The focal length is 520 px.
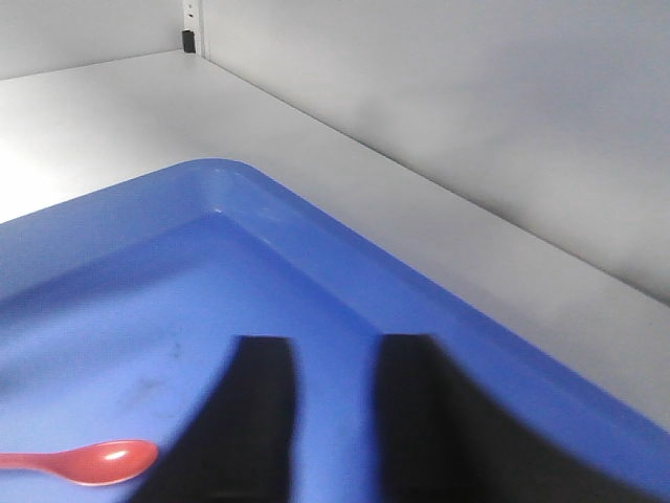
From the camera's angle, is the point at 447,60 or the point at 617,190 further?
the point at 447,60

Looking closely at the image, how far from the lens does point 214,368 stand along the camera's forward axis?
0.806 ft

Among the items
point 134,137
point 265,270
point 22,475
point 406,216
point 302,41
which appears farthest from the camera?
point 302,41

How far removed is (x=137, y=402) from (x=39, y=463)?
0.04m

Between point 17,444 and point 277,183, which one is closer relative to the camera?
point 17,444

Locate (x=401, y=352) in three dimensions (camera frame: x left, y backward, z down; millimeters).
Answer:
(-13, -103, 23)

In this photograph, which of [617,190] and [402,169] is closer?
[617,190]

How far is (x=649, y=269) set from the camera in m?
0.33

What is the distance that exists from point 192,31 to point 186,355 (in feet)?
1.48

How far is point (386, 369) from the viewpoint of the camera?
0.10 metres

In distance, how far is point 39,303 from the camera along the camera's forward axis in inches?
10.48

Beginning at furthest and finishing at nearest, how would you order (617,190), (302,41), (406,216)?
(302,41) > (406,216) > (617,190)

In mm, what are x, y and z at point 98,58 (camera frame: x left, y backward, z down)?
(245, -544, -185)

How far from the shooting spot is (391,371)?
0.10m

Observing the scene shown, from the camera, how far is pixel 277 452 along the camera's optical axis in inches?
2.86

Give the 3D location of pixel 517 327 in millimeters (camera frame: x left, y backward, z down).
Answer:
(-103, -292, 52)

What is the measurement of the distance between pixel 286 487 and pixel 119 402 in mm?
183

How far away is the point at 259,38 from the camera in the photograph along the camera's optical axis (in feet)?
1.69

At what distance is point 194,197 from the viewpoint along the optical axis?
13.10 inches

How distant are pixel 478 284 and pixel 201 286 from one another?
16.5 centimetres

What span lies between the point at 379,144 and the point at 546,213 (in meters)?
0.15

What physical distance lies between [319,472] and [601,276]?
0.23 metres

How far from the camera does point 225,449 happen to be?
7.1cm
